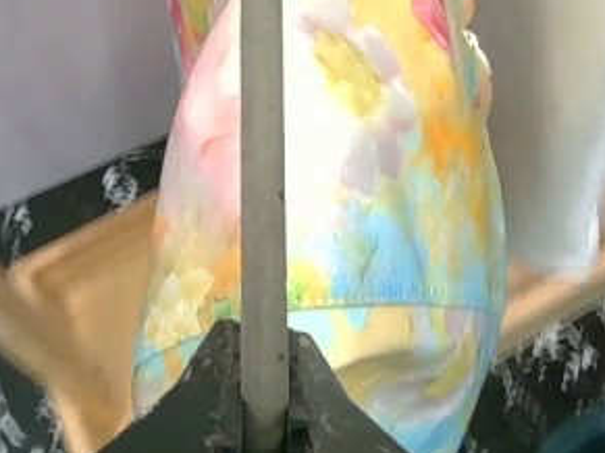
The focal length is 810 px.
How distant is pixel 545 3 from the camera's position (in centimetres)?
29.3

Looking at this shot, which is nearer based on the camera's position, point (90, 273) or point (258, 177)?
point (258, 177)

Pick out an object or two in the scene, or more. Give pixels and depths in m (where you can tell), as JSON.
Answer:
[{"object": "thin grey hanger bar", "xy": [262, 46]}, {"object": "floral skirt", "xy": [344, 150], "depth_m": 0.165}]

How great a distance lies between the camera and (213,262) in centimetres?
14.3

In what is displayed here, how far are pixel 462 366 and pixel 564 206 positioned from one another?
0.14m

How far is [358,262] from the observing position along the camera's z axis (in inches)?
6.29

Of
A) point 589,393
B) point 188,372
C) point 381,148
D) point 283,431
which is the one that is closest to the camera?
point 283,431

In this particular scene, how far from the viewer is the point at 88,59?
0.63 meters

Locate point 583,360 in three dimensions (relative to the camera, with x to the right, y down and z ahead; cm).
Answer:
(19.8, 9.5, 57.3)

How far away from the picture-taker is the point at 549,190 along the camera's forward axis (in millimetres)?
327

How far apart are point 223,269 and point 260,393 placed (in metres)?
0.04

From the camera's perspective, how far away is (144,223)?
2.147ft

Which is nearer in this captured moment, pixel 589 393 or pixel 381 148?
pixel 381 148

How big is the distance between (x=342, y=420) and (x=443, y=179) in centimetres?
10.7

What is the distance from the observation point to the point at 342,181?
16.3 cm

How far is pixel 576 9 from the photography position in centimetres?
28.0

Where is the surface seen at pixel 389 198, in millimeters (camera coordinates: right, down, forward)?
(18, -6, 172)

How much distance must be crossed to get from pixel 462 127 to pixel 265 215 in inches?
4.38
